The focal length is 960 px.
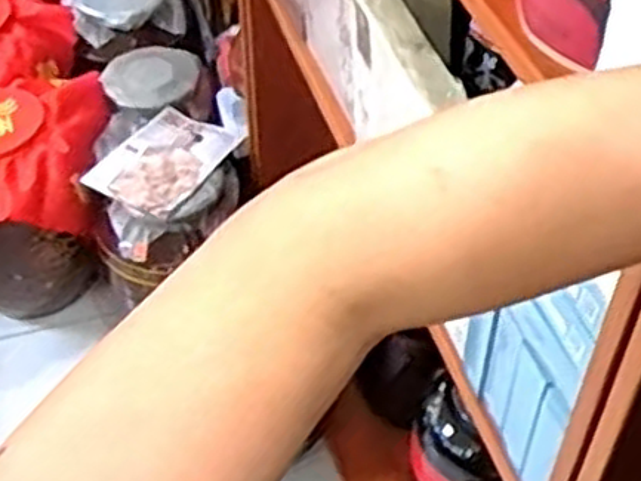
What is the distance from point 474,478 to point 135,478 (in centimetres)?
114.7

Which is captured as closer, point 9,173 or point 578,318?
point 578,318

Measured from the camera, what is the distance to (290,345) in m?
0.278

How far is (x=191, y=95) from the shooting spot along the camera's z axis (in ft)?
5.554

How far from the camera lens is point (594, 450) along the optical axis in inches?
25.24

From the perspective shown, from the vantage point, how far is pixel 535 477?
756 millimetres

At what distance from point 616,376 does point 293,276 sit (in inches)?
14.54

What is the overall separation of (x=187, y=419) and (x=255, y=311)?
0.038 m

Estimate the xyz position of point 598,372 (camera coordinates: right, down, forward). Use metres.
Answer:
(0.172, 0.082, 0.602)

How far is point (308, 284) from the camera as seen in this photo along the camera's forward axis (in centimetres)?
28.0

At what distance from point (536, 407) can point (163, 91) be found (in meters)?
1.094

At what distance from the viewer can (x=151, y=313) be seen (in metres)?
0.280

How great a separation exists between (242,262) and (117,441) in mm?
64

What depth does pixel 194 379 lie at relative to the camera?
0.867 feet

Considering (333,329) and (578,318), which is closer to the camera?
(333,329)

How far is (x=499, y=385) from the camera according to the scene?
0.803 m

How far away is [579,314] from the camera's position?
649mm

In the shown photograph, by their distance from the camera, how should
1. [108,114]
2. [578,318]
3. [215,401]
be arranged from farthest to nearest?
[108,114] > [578,318] > [215,401]

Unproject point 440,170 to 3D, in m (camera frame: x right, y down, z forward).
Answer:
(0.034, -0.020, 0.277)

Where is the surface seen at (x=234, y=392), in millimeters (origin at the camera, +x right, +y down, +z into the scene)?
(-24, 42, 266)

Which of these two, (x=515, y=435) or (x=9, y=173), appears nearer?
(x=515, y=435)

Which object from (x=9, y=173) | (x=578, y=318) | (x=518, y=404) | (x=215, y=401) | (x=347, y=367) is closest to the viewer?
(x=215, y=401)

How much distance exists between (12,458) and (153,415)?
43 millimetres
